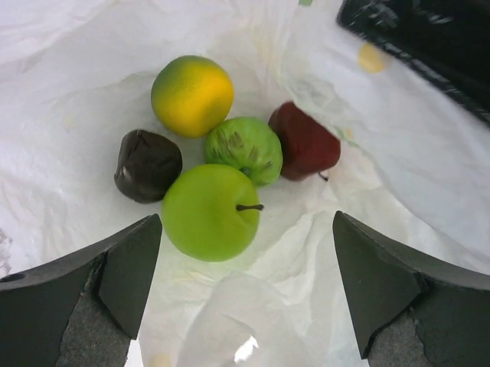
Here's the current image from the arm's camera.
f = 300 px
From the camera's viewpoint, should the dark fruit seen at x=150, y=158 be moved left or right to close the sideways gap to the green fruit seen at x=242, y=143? right
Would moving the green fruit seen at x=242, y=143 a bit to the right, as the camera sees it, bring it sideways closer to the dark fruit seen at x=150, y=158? no
